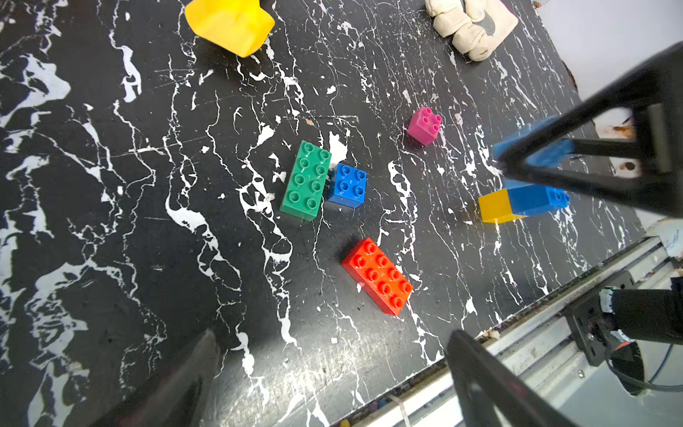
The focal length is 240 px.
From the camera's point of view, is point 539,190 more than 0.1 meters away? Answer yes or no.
yes

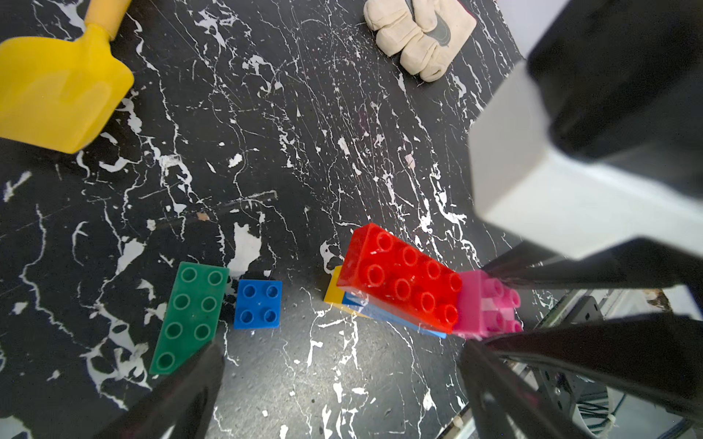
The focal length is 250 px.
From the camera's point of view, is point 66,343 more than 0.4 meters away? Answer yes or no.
no

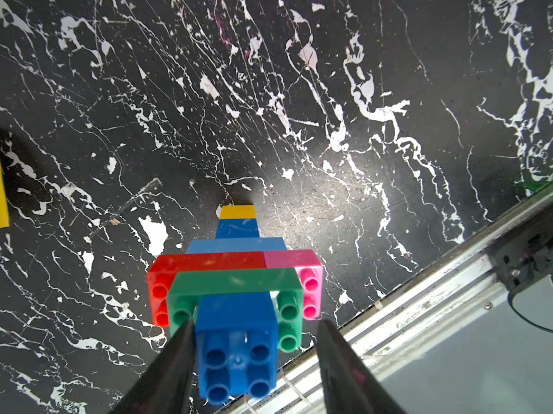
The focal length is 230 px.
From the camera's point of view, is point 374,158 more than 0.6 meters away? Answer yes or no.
no

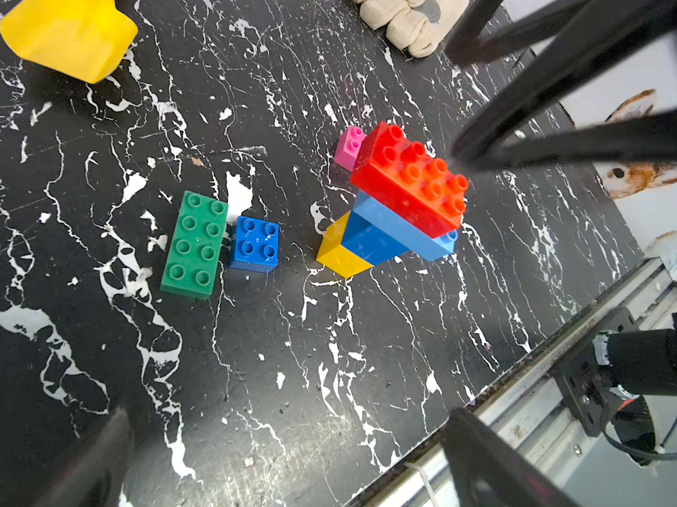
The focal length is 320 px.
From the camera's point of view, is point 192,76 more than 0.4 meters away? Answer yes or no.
no

